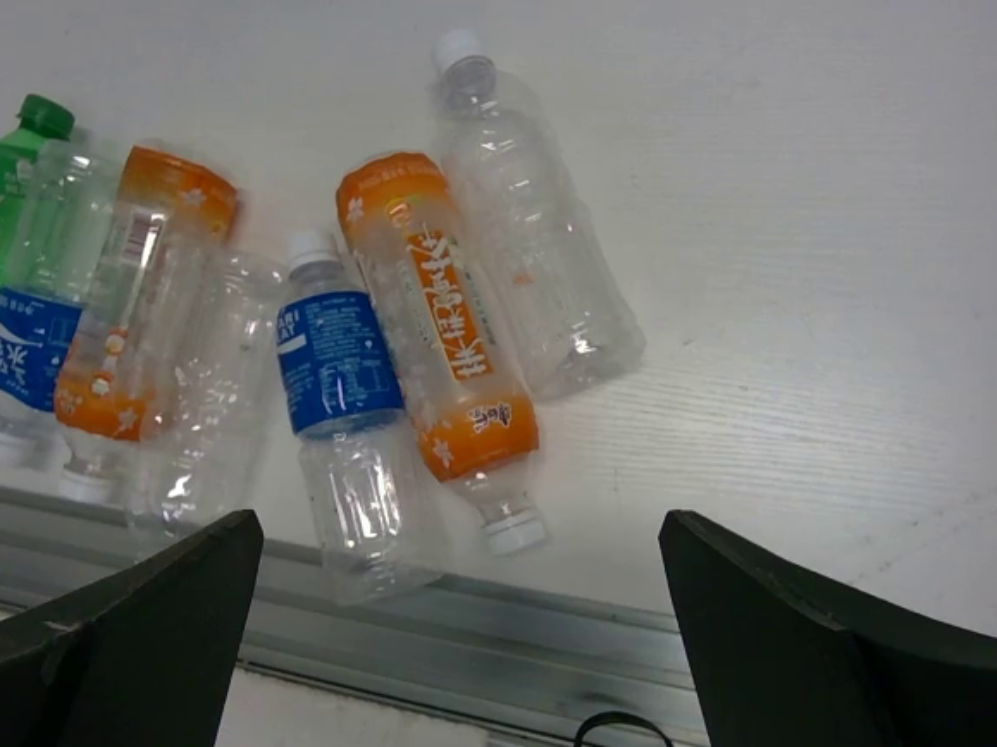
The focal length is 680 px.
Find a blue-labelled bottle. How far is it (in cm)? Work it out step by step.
Position in the image: (376, 517)
Opposite edges: (291, 251), (398, 591)
Size in the image = sqrt((398 - 291)**2 + (591 - 251)**2) = 356 px
Actual size ~ 20.2 cm
Distance from the camera = focal length * actual size / size in the image = 680 * 20.2 / 356 = 38.6 cm
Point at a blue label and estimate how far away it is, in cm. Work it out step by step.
Position in the image: (28, 334)
Opposite edges: (10, 394), (38, 296)
Size in the image = sqrt((38 - 10)**2 + (394 - 296)**2) = 102 px
Actual size ~ 6.2 cm
Distance from the camera = focal length * actual size / size in the image = 680 * 6.2 / 102 = 41.3 cm
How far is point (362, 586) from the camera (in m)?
0.384
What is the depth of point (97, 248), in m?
0.413
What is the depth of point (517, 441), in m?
0.333
